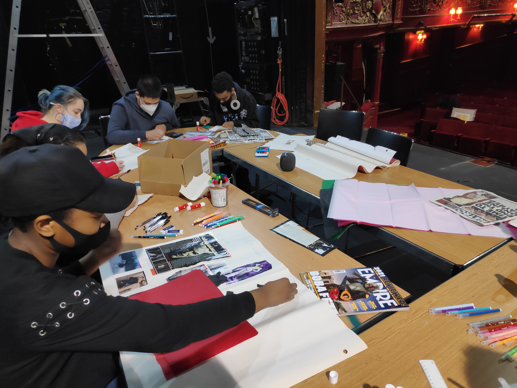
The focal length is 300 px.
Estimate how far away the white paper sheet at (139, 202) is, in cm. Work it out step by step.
Edges: (124, 215), (150, 193)
True size parallel to the image plane ≈ 17.8 cm
Size in the image = √((150 − 124)² + (215 − 193)²) = 34 px
Depth = focal length × true size / size in the image = 300 × 17.8 / 34 = 157.1 cm
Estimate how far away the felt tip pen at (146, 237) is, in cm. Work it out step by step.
Edges: (131, 236), (165, 237)
True size parallel to the image plane ≈ 14.5 cm
Size in the image = √((165 − 131)² + (237 − 236)²) = 34 px
Depth = focal length × true size / size in the image = 300 × 14.5 / 34 = 127.9 cm
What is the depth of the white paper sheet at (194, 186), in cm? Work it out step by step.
Edges: (184, 195), (210, 176)
True size parallel to the image plane ≈ 16.8 cm
Size in the image = √((210 − 184)² + (195 − 176)²) = 32 px
Depth = focal length × true size / size in the image = 300 × 16.8 / 32 = 157.5 cm
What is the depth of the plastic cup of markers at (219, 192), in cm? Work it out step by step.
Edges: (219, 184), (219, 207)
True size parallel to the image plane ≈ 10.9 cm
Size in the image = 207 − 184 = 23 px
Depth = focal length × true size / size in the image = 300 × 10.9 / 23 = 142.2 cm
